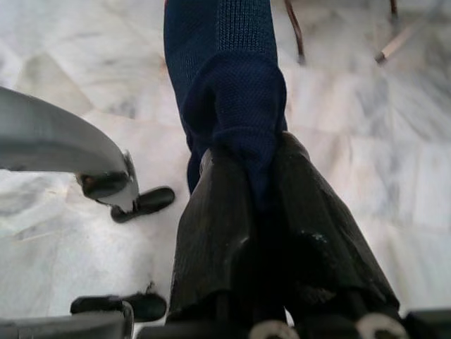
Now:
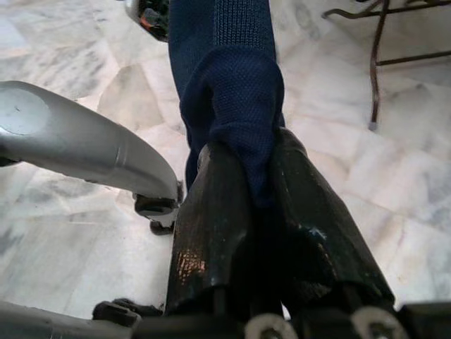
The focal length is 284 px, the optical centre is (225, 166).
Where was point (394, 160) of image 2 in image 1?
[328, 87]
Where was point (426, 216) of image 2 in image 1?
[366, 129]
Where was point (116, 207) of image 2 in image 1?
[69, 209]
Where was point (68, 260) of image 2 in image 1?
[31, 279]
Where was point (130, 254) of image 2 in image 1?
[100, 250]
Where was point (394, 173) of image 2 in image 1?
[330, 99]
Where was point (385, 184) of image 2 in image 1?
[326, 111]
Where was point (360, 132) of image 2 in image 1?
[292, 70]
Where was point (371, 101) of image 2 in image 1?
[294, 37]
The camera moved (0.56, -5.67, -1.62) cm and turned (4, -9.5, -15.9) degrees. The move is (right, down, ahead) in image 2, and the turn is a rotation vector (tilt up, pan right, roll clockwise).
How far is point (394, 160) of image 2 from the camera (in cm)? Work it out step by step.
In image 1: (328, 87)
Lens distortion: small
Corrected for the turn = (328, 87) rotated by (-4, 9.5, 15.9) degrees = (400, 142)
Disparity in y = 142 − 160 = -18 px
Pixels from centre = 142 − 166 = -24 px
Depth = (focal length × move down − pixels from centre × move ahead) / disparity = (284 × (-5.67) − (-24) × (-1.62)) / (-18) = (-1610.28 − 38.88) / (-18) = -1649.16 / (-18) = 91.6 cm
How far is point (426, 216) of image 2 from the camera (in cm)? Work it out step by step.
In image 1: (366, 129)
Lens distortion: small
Corrected for the turn = (366, 129) rotated by (-4, 9.5, 15.9) degrees = (432, 197)
Disparity in y = 197 − 216 = -19 px
Pixels from centre = 197 − 166 = 31 px
Depth = (focal length × move down − pixels from centre × move ahead) / disparity = (284 × (-5.67) − 31 × (-1.62)) / (-19) = (-1610.28 − (-50.22)) / (-19) = -1560.06 / (-19) = 82.1 cm
